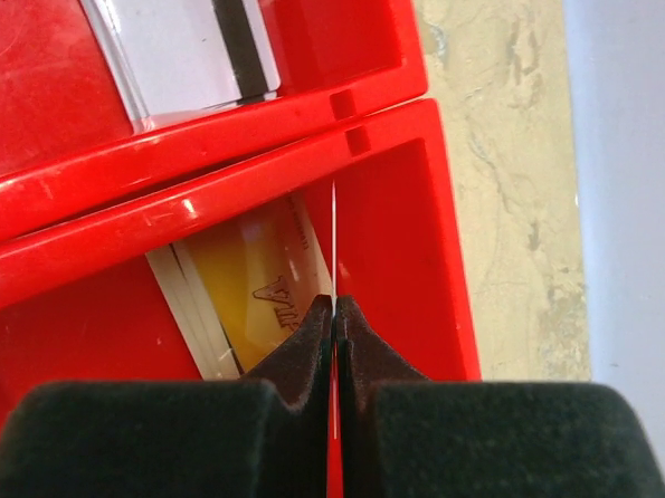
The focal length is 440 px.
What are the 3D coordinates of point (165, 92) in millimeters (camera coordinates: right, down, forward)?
(-59, -55, 156)

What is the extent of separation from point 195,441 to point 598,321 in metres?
0.456

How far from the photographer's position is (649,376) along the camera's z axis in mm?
397

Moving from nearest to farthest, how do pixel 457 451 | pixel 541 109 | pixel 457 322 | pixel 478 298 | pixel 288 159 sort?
pixel 457 451 → pixel 288 159 → pixel 457 322 → pixel 478 298 → pixel 541 109

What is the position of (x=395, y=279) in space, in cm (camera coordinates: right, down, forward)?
(2.4, 1.2, 16.7)

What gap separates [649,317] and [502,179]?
0.712 ft

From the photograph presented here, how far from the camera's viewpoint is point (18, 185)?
7.8cm

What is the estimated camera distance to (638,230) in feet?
1.184

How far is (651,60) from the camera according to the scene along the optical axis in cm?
31.5

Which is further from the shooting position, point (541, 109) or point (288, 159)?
point (541, 109)

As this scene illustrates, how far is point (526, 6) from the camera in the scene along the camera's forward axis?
0.289m

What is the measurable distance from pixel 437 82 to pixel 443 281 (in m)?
0.142

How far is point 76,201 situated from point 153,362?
3.95 inches

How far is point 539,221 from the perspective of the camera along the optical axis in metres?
0.325

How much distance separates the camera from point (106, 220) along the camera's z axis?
0.281ft

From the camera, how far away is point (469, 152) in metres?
0.269

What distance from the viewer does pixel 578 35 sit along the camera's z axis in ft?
1.086

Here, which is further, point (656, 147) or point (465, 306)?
point (656, 147)

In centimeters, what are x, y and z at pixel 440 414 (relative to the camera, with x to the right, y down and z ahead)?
(0.8, 1.2, 3.3)

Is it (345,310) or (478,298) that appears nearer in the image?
(345,310)

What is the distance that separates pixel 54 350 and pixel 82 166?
0.094 metres

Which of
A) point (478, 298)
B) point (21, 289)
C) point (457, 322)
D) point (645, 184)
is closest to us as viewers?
point (21, 289)

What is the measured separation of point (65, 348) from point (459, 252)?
0.141m
